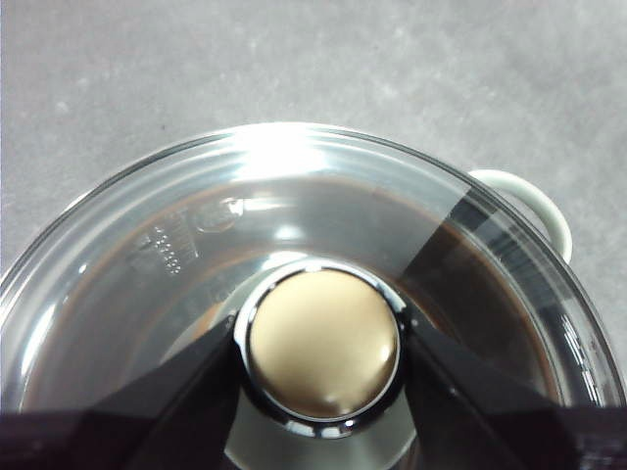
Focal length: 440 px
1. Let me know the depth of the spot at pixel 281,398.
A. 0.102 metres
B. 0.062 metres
A. 0.102 metres
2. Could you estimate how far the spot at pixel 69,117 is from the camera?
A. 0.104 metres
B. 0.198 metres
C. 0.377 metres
C. 0.377 metres
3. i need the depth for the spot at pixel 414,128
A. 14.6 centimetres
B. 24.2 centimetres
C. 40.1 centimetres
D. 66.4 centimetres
C. 40.1 centimetres
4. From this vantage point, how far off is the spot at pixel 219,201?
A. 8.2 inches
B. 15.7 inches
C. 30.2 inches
A. 8.2 inches
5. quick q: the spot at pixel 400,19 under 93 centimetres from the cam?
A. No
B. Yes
B. Yes
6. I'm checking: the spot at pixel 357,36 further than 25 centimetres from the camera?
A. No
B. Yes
B. Yes
